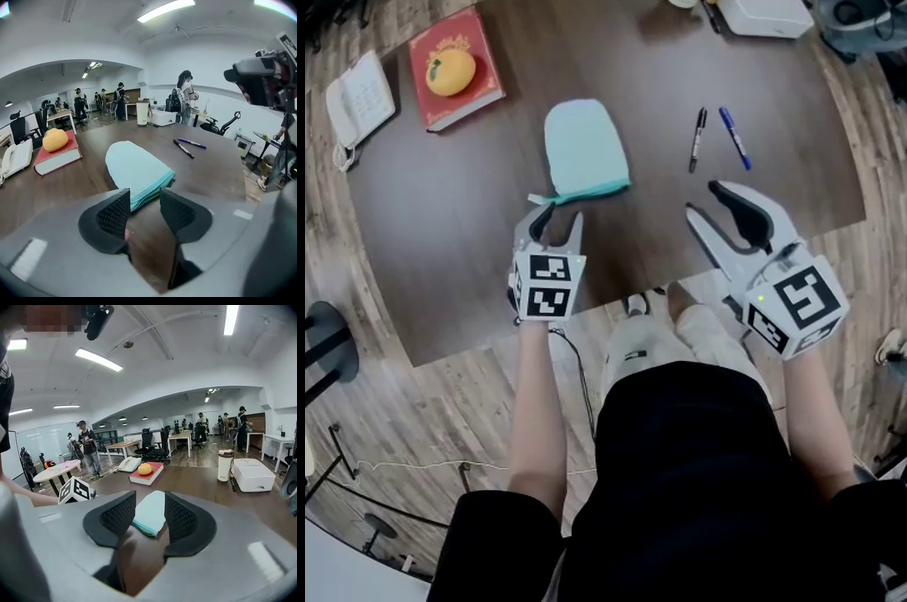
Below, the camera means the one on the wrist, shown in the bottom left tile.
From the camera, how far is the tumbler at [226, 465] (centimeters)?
37.7 cm.
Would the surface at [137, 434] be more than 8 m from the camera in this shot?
No.
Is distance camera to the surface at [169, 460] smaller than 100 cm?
No.
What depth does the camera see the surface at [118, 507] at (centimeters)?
7.6 cm.
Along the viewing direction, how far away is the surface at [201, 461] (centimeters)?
232.3 cm.
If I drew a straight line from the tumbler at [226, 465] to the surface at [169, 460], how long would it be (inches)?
92.6 in.
